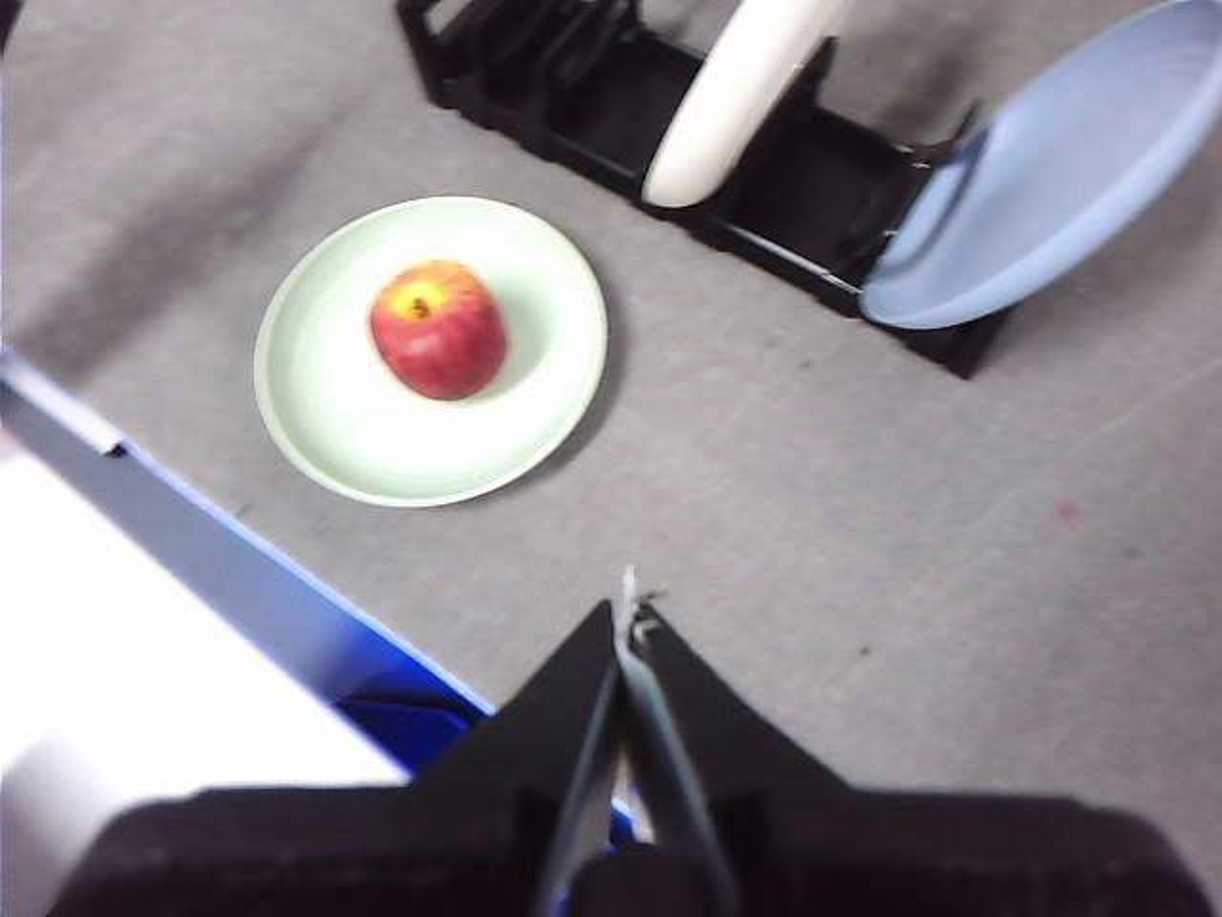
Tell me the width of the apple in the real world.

The apple: about 6.6 centimetres.

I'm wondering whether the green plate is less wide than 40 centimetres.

yes

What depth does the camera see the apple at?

I'd say 44.9 centimetres.

